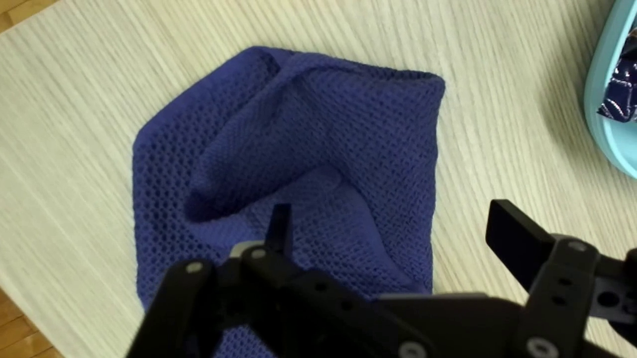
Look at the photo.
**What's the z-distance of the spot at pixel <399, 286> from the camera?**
~227 millimeters

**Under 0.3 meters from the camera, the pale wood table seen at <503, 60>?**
Yep

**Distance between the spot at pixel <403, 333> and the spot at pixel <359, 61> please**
~173 millimeters

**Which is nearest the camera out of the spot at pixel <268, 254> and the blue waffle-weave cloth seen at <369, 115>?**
The spot at pixel <268, 254>

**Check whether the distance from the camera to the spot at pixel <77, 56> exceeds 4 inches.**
Yep

